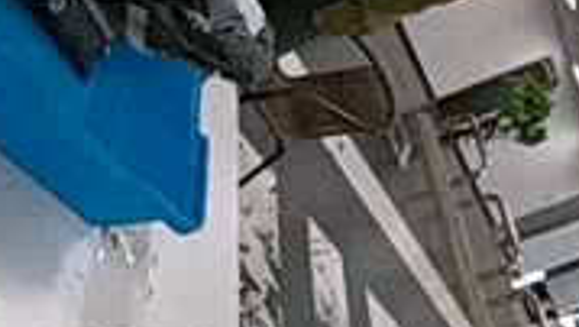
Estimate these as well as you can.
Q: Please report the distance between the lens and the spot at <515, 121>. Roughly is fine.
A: Around 25 ft.
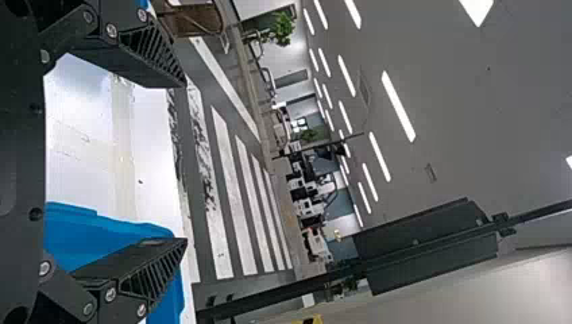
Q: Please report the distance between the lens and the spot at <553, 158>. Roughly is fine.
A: Around 7 ft.
